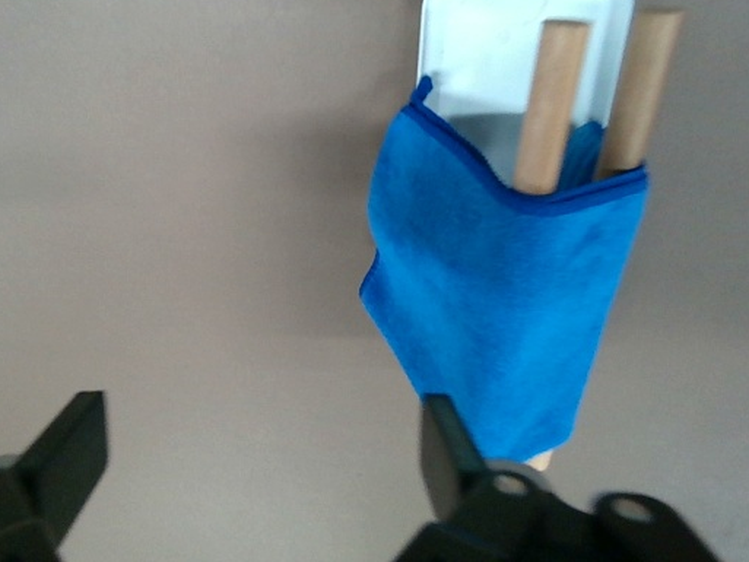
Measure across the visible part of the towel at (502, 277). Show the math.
Real size ≈ 13.1 cm
Endpoints: (373, 235), (607, 311)
Apparent size = sqrt((607 - 373)^2 + (311 - 235)^2) = 246 px
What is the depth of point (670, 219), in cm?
34.5
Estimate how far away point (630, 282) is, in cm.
36.6
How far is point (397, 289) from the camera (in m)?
0.326
